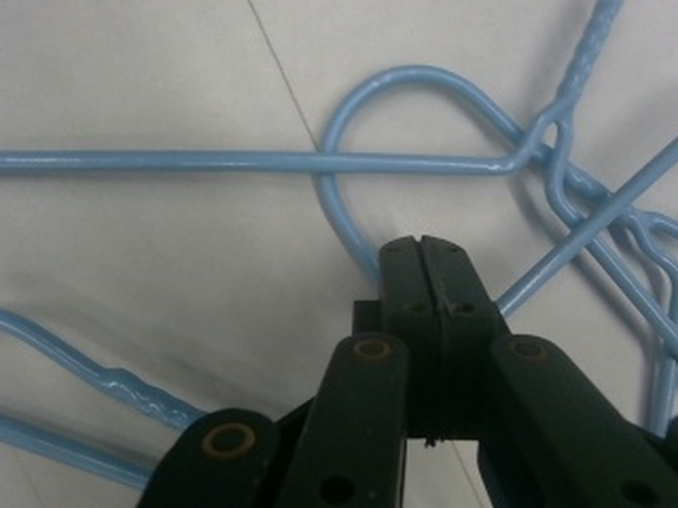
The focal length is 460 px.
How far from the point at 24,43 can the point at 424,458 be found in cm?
13.7

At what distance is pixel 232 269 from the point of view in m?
0.11

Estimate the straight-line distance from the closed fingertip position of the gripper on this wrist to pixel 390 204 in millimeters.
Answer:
22

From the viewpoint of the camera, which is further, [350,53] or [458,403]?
[350,53]

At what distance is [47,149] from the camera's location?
0.11m

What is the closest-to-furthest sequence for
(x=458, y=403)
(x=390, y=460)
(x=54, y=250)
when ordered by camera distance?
(x=390, y=460)
(x=458, y=403)
(x=54, y=250)

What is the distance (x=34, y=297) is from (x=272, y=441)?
0.274ft

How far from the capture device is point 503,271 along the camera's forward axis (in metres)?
0.12

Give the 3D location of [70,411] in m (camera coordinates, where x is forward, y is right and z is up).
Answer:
(0.111, -0.062, -0.037)

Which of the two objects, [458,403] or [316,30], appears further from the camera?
[316,30]

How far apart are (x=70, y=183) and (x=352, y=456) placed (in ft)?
0.31

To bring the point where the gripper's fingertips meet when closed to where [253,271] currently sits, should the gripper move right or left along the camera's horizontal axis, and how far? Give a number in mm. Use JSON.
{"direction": "left", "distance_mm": 38}

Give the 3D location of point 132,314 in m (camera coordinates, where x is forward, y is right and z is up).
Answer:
(0.111, -0.048, -0.014)

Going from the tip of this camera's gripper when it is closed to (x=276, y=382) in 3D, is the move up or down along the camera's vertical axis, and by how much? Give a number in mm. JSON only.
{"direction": "down", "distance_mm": 23}

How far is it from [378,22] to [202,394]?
10.1cm

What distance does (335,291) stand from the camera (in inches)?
4.50

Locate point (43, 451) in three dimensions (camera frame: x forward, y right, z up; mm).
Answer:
(110, -67, -45)

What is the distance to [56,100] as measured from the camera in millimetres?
110

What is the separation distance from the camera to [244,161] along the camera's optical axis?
0.11m

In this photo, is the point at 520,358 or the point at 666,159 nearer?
the point at 520,358

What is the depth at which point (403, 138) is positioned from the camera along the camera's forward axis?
115 mm

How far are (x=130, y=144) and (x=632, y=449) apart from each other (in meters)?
0.11

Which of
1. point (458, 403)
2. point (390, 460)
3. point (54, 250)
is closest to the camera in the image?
point (390, 460)

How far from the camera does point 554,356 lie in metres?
0.06

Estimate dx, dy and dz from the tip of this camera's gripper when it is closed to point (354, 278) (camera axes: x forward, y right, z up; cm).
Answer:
(0.3, -1.4, 0.2)

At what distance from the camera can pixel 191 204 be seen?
11.2 cm

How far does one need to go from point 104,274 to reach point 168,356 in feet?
0.08
